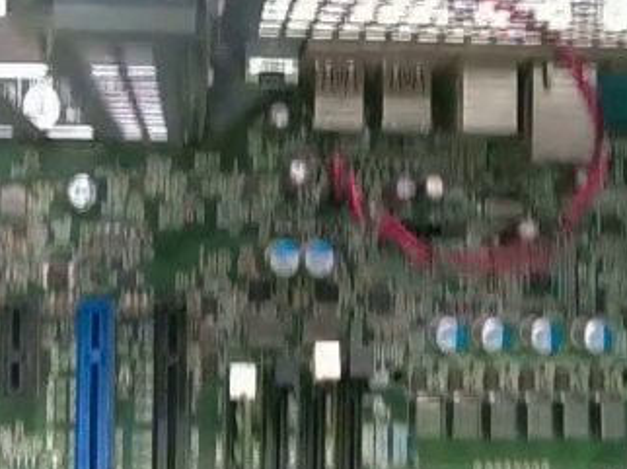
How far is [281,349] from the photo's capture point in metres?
0.21

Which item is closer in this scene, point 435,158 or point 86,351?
point 86,351

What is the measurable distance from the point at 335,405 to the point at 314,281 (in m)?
0.03

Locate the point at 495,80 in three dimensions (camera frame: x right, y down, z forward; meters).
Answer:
(0.044, -0.038, 0.195)

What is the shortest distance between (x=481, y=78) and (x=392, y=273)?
0.06 metres

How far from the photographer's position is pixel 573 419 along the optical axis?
21.8cm

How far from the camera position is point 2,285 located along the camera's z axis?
201 millimetres

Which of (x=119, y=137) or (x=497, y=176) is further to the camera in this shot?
(x=497, y=176)

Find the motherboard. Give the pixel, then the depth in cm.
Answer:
(193, 351), 20.8 cm

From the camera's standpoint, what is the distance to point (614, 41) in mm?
185

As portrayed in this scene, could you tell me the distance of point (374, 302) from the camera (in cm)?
21.6

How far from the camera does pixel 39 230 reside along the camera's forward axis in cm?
20.4

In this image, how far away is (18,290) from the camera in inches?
7.94

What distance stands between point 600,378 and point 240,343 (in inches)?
4.04

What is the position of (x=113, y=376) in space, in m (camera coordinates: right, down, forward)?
(-0.054, 0.039, 0.203)

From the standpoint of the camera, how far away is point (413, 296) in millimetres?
219

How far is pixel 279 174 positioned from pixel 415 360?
64 millimetres

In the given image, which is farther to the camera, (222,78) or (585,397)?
(585,397)
